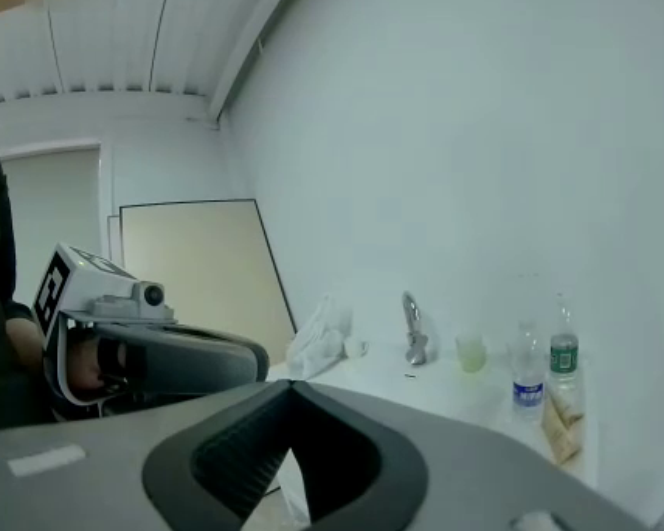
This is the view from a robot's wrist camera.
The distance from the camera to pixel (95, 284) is 111 mm.
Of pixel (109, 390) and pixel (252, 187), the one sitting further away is pixel (252, 187).
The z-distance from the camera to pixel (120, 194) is 1217 mm.
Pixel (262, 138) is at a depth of 1427 mm.
